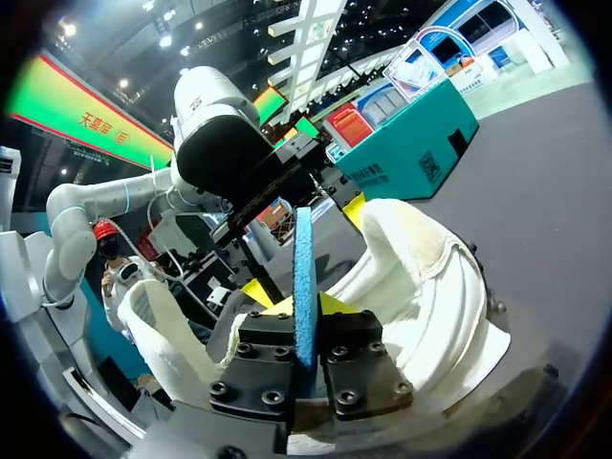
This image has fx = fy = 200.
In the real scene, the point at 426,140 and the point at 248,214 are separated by 308 mm, point to point.
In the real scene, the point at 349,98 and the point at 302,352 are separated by 9032 mm, point to point.
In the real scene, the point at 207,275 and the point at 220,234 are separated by 2246 mm, point to point.
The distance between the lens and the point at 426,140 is 288 mm.
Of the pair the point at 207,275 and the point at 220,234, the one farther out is the point at 207,275.
